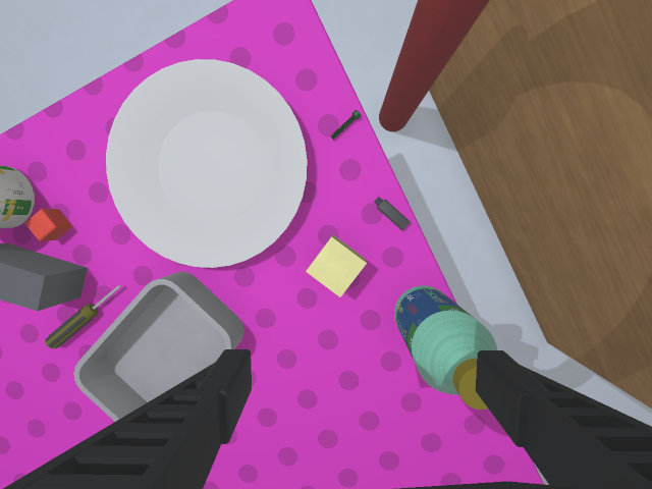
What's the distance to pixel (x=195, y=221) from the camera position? 15.9 inches
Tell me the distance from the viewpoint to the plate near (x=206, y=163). 15.7 inches
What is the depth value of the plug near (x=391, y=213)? 15.3 inches
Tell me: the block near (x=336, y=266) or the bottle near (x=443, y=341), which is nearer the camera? the bottle
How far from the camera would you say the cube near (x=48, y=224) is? 15.4 inches
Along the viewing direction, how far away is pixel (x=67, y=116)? 16.0 inches
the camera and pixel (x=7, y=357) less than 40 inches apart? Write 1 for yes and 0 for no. 1
